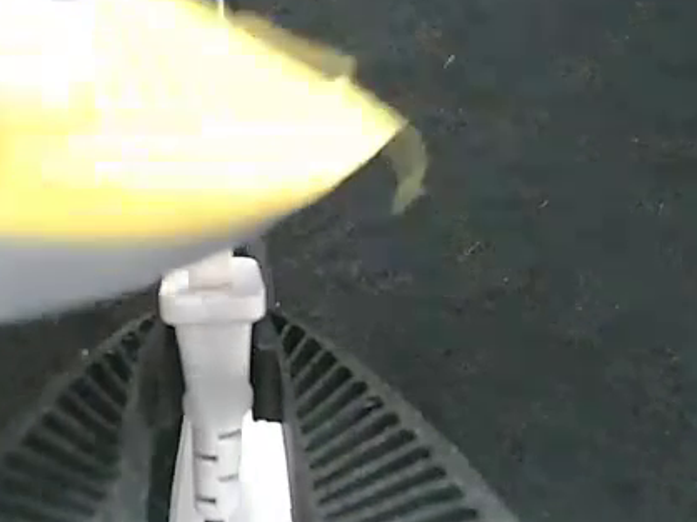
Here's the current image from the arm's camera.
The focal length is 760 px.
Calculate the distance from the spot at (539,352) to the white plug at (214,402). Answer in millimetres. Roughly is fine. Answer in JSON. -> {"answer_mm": 87}
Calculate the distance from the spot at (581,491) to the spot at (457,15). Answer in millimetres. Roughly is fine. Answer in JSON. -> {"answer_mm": 115}
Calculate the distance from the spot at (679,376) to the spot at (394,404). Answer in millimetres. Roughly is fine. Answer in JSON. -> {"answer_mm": 110}
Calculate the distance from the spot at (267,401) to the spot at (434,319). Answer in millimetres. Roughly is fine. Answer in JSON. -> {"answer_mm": 62}
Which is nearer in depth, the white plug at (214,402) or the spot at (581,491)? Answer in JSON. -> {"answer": "white plug at (214,402)"}
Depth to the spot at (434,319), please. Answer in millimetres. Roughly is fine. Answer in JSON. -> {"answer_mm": 173}
